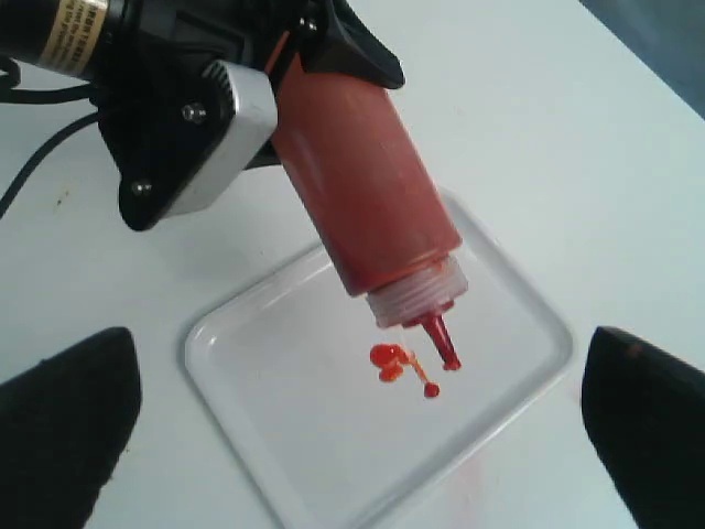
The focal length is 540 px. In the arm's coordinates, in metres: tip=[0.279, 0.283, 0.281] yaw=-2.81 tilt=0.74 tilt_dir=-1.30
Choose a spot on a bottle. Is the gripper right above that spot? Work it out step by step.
Bottle: pixel (344, 146)
Going straight down, the gripper lands at: (321, 439)
Offset right in the picture: about 0.000 m
Offset up in the picture: about 0.109 m
Picture right, in the arm's axes = (cos(yaw), sin(yaw)) = (cos(-2.81), sin(-2.81)) = (-0.946, -0.326)
Picture up, in the arm's axes = (-sin(yaw), cos(yaw)) = (0.326, -0.946)
Move = offset right * picture right + offset up * picture up = 0.000 * (-0.946, -0.326) + 0.109 * (0.326, -0.946) = (0.036, -0.103) m
Target = tip + move = (0.279, 0.283) + (0.036, -0.103) = (0.315, 0.180) m
Distance to move = sqrt(0.036^2 + (-0.103)^2) = 0.109 m
Lined up (within 0.02 m)? 0.109 >= 0.02, so no
